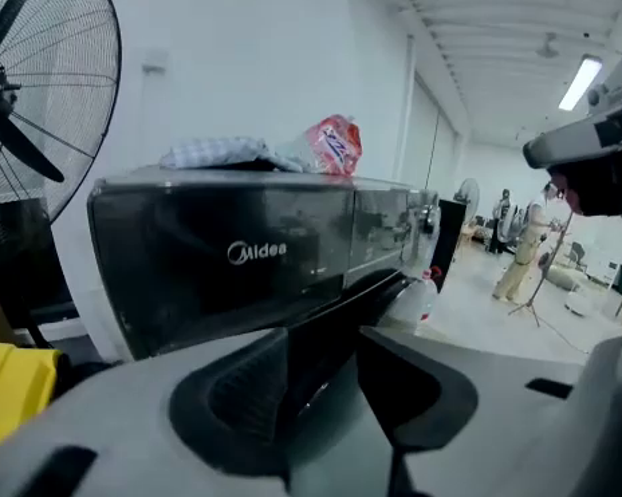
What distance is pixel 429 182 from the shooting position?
10.703ft

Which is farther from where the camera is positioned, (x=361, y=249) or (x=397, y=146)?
(x=397, y=146)

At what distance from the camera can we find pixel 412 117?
2.04m

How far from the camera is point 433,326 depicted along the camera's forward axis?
5.148ft

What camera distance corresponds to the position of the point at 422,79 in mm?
1958

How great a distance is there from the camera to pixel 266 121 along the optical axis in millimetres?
829

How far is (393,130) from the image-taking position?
5.277 ft

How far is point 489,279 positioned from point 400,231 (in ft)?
11.22

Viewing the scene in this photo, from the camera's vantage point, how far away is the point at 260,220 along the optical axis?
0.464ft

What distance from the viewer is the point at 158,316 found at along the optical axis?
0.388 feet

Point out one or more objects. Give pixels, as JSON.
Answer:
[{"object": "standing fan", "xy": [6, 115]}]

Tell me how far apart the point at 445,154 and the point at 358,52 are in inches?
149.19

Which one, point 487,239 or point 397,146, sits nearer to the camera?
point 397,146

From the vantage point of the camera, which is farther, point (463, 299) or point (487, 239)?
point (487, 239)

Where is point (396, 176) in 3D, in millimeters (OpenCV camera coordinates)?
(860, -726, 1857)

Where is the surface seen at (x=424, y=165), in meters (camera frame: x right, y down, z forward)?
(1.815, -1.313, 2.793)

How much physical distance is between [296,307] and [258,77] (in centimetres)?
99.5

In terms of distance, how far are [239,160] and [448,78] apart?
367.2 centimetres
